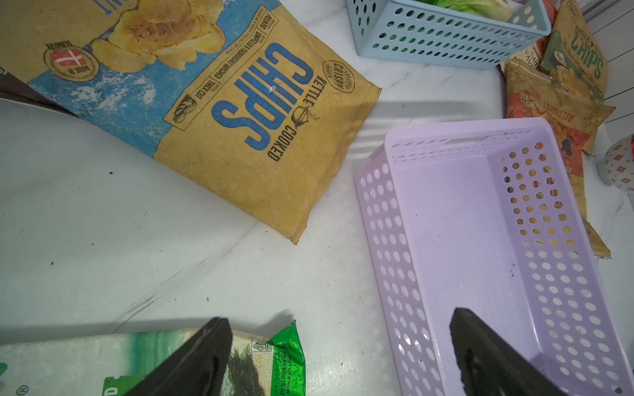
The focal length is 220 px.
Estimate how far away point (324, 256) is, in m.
0.230
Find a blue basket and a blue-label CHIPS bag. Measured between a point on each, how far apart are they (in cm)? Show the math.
Blue basket: pixel (408, 30), depth ≈ 25.9 cm
Blue-label CHIPS bag: pixel (208, 80), depth ≈ 19.8 cm
Offset across the image ≈ 21.8 cm
Depth offset = 25.9 − 19.8 = 6.1 cm
Straight-line distance = √(offset across the image² + depth offset²) = √(21.8² + 6.1²) = 22.6 cm
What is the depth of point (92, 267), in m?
0.165
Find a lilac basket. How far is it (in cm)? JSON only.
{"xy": [478, 240], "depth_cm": 29.8}
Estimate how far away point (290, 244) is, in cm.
21.9
